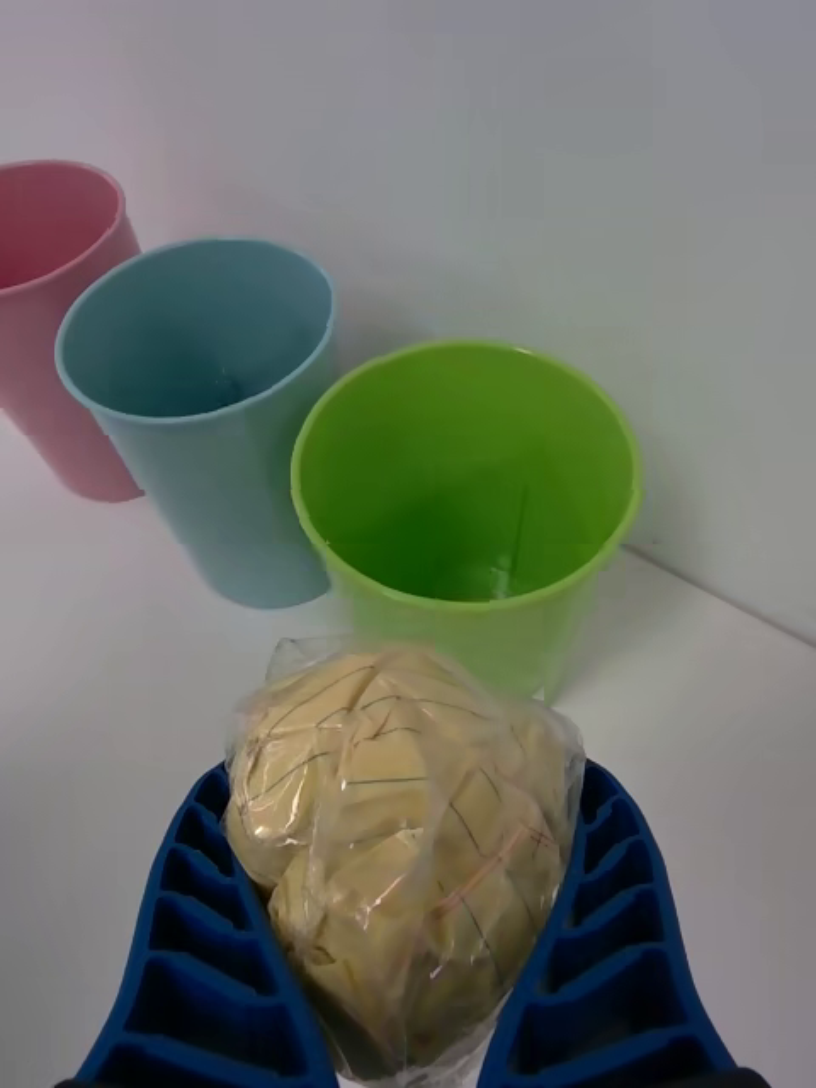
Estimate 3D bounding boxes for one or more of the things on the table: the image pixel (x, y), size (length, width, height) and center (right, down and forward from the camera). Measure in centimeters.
green plastic cup: [468, 500], [16.8, 16.3, 21.6], [3.1, 1.6, 41.1] cm

